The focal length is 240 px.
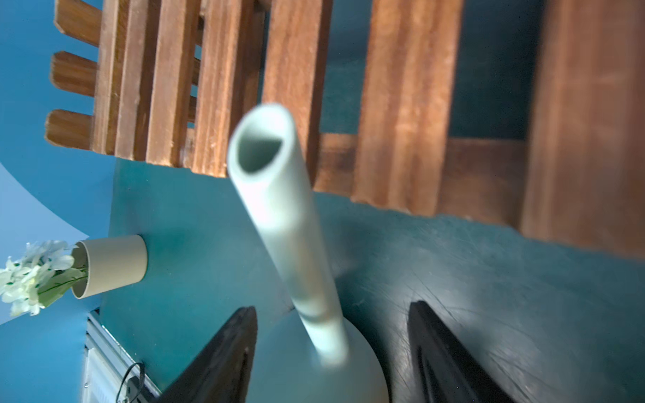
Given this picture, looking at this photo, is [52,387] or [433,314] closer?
[433,314]

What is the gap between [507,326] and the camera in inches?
6.99

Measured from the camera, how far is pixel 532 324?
0.561 ft

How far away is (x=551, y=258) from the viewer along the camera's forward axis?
0.540 feet

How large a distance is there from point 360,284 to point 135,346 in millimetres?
453

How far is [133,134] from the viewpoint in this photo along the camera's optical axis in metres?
0.138

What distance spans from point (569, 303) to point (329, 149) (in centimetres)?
19.5

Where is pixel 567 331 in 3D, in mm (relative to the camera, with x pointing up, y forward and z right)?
(-80, 162, 161)

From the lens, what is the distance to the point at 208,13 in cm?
10.3

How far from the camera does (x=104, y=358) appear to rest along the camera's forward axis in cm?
48.9

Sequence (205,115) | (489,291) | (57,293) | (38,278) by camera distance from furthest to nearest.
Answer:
1. (57,293)
2. (38,278)
3. (489,291)
4. (205,115)

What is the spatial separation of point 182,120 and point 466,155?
12.8cm

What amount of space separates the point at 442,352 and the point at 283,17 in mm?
114

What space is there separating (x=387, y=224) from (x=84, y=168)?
1.868ft

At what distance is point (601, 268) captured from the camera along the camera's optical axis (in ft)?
0.505

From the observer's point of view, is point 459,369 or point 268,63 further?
point 268,63

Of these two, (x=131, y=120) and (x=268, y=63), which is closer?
(x=268, y=63)

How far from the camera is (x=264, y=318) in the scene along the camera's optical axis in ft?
0.939

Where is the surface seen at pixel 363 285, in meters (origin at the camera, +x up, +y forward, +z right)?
(-0.073, 0.228, 0.039)

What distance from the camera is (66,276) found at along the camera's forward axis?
35.3cm

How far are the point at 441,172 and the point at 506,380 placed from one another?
20.1cm

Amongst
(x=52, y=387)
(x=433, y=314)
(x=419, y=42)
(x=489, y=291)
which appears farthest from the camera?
(x=52, y=387)

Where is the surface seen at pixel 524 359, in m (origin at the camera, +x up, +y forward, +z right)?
(-0.103, 0.174, 0.142)
